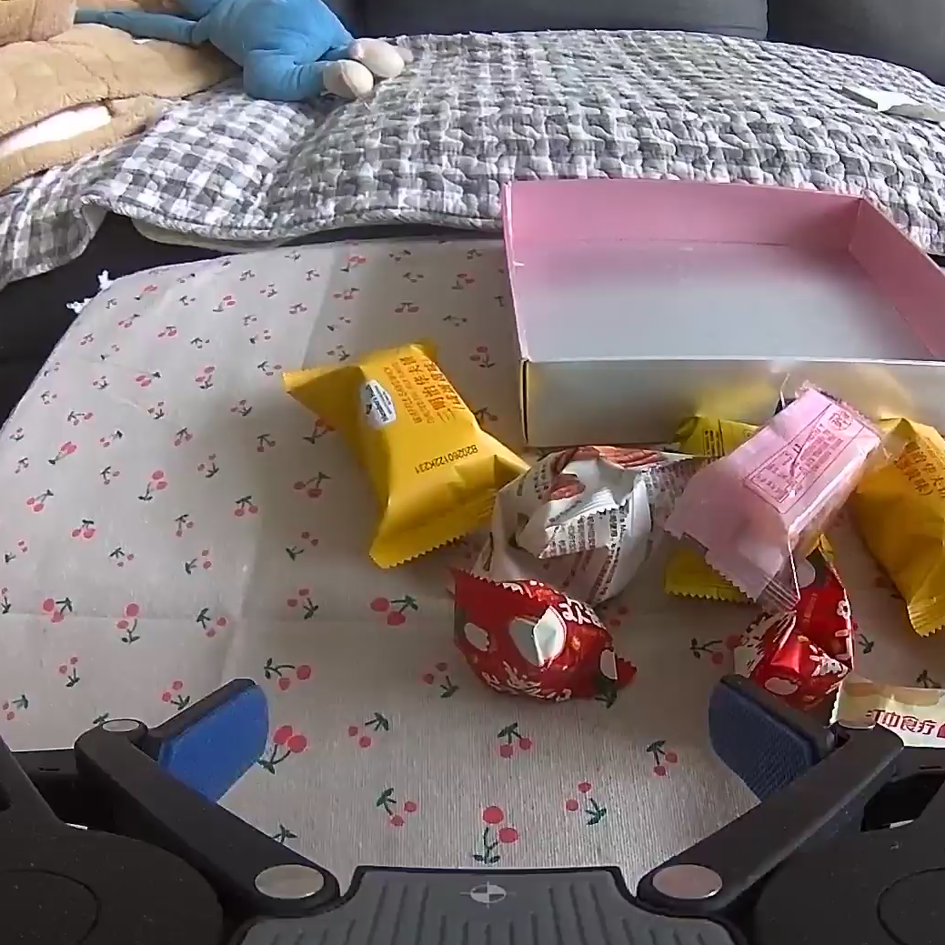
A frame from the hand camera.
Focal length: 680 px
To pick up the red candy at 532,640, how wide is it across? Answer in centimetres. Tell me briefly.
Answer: Just about 3.5 cm.
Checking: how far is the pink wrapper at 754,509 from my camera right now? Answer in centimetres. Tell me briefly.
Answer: About 19.9 cm from the camera.
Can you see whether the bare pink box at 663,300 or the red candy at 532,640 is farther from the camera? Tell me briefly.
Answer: The bare pink box sits farther back.
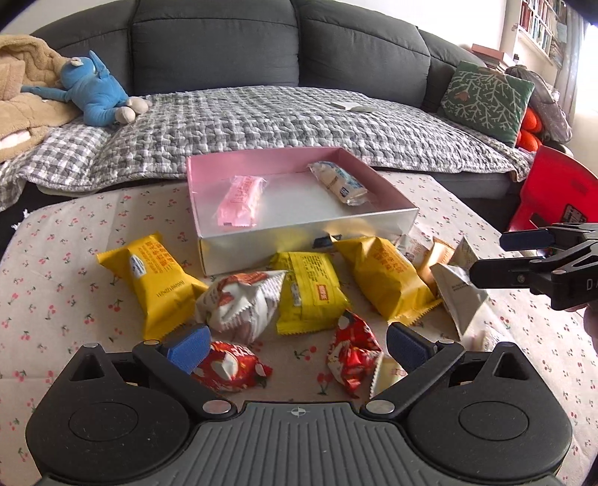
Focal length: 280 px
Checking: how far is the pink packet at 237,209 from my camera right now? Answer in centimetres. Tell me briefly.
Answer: About 30.2 cm from the camera.
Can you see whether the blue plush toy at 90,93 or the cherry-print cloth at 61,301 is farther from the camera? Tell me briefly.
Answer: The blue plush toy sits farther back.
